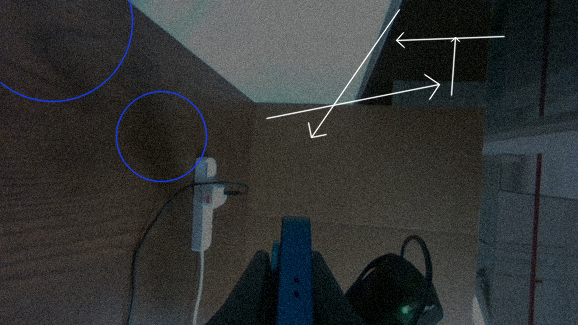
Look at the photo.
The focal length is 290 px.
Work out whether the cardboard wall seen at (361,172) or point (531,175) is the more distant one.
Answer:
Point (531,175)
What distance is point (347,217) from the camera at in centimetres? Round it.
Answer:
100 cm
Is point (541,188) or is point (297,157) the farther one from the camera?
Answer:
Point (541,188)
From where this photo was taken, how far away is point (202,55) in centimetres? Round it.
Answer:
61 cm
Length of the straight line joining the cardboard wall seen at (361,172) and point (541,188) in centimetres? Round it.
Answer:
255 cm
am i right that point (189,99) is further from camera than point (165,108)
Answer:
Yes
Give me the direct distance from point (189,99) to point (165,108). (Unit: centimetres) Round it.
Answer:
9 cm
